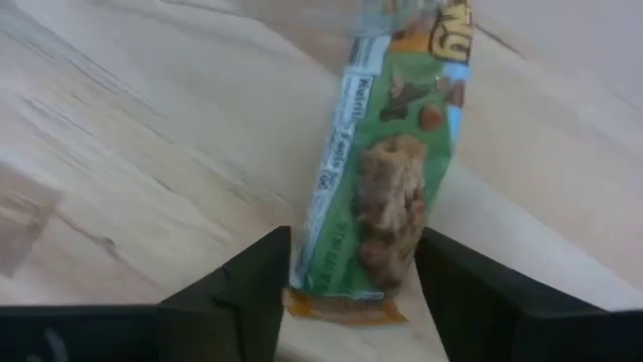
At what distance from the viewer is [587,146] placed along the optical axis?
0.350ft

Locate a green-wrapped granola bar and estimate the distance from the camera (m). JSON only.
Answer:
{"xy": [387, 191], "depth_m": 0.085}

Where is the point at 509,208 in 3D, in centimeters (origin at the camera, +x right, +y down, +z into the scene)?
(6.3, 0.8, 11.0)

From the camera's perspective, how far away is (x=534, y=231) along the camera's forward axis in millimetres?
110

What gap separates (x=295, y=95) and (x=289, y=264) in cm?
5.6

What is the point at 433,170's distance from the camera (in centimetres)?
8.7

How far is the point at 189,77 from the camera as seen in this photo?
0.371 feet

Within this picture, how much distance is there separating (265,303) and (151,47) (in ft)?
0.315

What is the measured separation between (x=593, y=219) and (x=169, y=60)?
0.154 m

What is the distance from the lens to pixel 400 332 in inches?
4.54

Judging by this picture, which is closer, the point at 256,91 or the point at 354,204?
the point at 354,204

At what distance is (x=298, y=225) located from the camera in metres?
0.115

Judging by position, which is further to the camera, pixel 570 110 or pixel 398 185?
pixel 570 110

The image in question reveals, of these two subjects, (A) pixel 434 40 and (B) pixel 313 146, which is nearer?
(A) pixel 434 40

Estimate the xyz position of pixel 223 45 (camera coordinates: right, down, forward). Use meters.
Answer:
(-0.034, -0.047, 0.111)

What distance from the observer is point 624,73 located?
10.4 cm

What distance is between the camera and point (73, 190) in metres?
0.119

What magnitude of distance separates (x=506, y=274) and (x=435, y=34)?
0.061m
